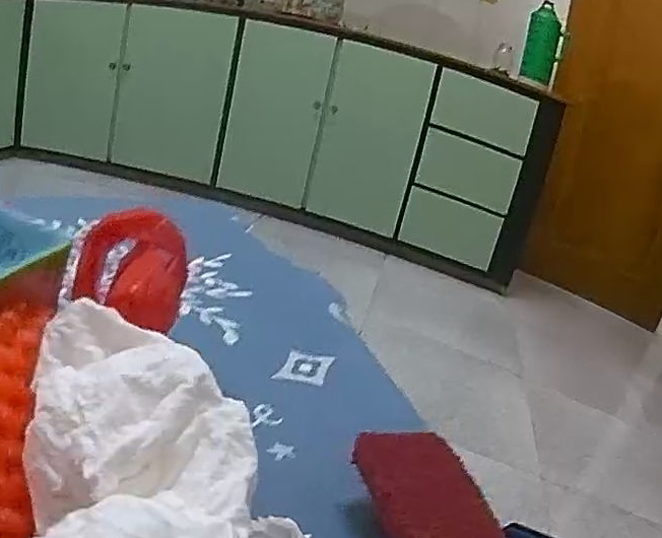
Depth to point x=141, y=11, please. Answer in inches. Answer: 87.7 inches.
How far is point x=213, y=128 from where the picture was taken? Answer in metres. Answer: 2.333 metres.
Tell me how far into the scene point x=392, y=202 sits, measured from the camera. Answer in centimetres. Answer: 230.9 centimetres.
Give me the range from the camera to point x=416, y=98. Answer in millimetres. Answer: 2178 millimetres.
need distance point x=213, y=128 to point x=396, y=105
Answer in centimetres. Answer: 69.5 centimetres.
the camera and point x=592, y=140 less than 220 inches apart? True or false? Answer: True.
